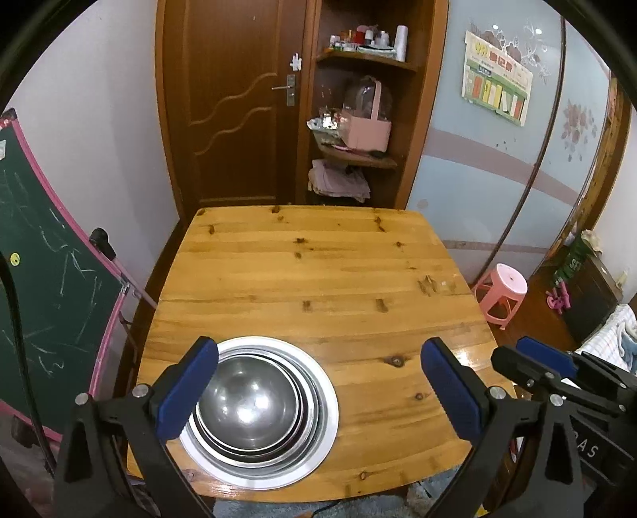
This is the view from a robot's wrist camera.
In the actual world, the white plate near (322, 432) is how far from the spot at pixel (406, 280)? (Unit: cm)
34.8 cm

What's nearer the camera in this picture, the white plate near (322, 432) or the spot at pixel (406, 280)?
the white plate near (322, 432)

How far does the camera sit from the spot at pixel (204, 195)? (Unit: cm)
150.5 cm

What is the distance between the spot at pixel (210, 314) and the spot at pixel (483, 109), measured point to point? (Unit: cm)
112.7 cm

The spot at pixel (210, 314) — depth? (Unit: cm)
40.1 cm

Estimate depth: the spot at pixel (483, 109). (Unit: cm)
63.7 cm

Of the spot at pixel (509, 317) and the spot at pixel (359, 367), which has the smaller depth?
the spot at pixel (359, 367)

camera to the spot at pixel (513, 332) distance pls
(Unit: cm)
118.1 cm

